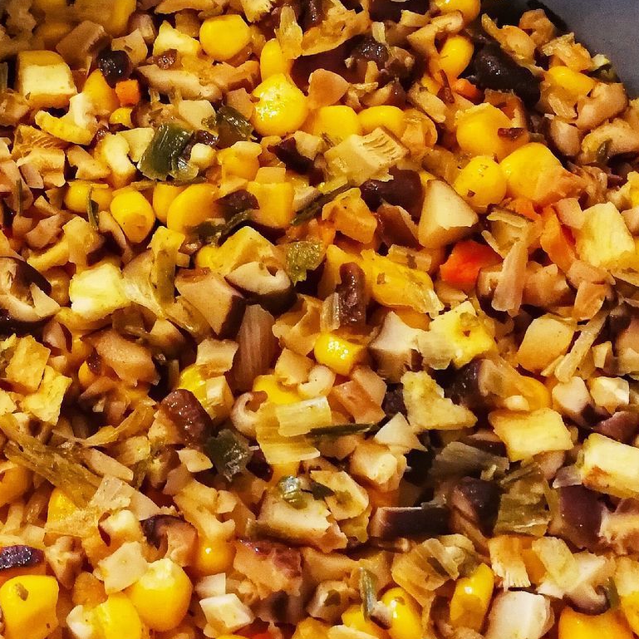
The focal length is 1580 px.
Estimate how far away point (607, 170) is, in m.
0.255
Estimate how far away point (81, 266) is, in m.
0.243
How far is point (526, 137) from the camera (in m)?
0.253
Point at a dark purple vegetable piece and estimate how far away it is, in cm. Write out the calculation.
Pixel: (409, 522)
Edges: (368, 525), (448, 518)
Size in the image = sqrt((448 - 368)^2 + (525 - 518)^2) = 80 px
True size ≈ 1.1 cm
Depth = focal length * true size / size in the image = 1580 * 1.1 / 80 = 21.7 cm
